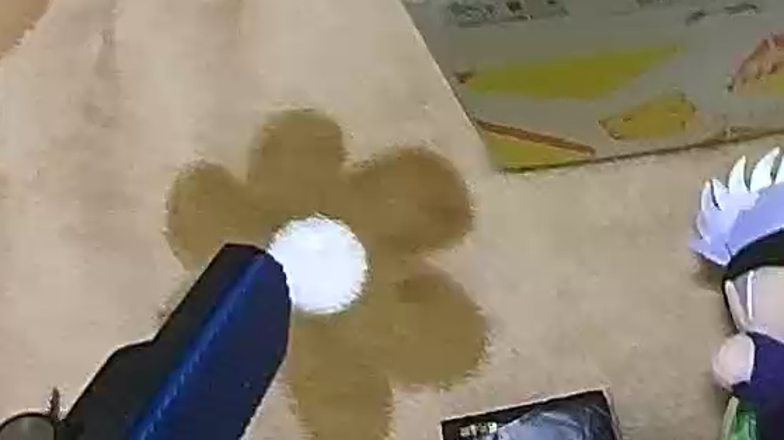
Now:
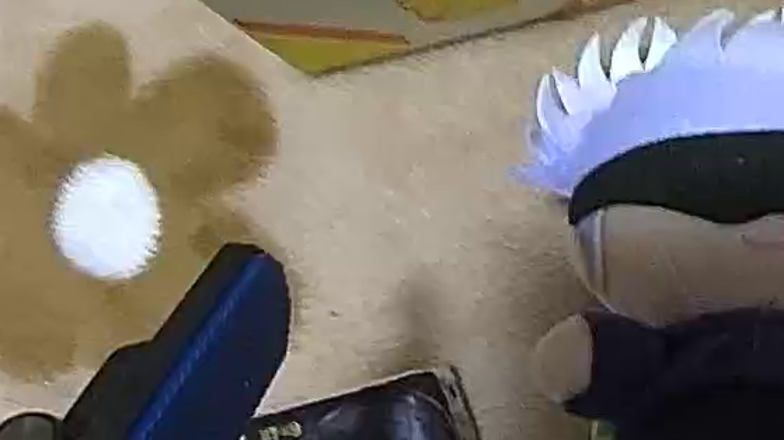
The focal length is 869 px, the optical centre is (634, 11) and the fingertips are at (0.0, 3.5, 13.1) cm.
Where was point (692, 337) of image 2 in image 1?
out of view
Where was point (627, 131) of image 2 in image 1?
[770, 220]
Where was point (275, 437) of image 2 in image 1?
[473, 433]
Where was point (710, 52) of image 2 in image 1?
out of view
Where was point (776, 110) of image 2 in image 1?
out of view
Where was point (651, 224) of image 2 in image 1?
out of view
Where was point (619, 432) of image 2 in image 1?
[759, 418]
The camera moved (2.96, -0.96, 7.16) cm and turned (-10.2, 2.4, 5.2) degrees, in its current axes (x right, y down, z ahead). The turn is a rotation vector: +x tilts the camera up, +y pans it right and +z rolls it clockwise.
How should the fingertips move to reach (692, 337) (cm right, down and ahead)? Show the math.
Same point in image 1: out of view, so can't triangulate
Depth ~ 12.2 cm
Right of the camera ~ 0.9 cm
Down from the camera ~ 4.8 cm
Offset = (right, down, depth) - fingertips = (0.9, 4.8, 12.2) - (0.0, 3.5, 13.1) = (0.9, 1.3, -0.9) cm
Between the fingers? maybe
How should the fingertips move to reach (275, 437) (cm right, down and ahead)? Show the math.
Same point in image 1: (473, 433)
Lens distortion: too large to triangulate
Depth ~ 14.9 cm
Right of the camera ~ -7.2 cm
Down from the camera ~ 8.6 cm
Offset = (right, down, depth) - fingertips = (-7.2, 8.6, 14.9) - (0.0, 3.5, 13.1) = (-7.2, 5.1, 1.8) cm
Between the fingers? no
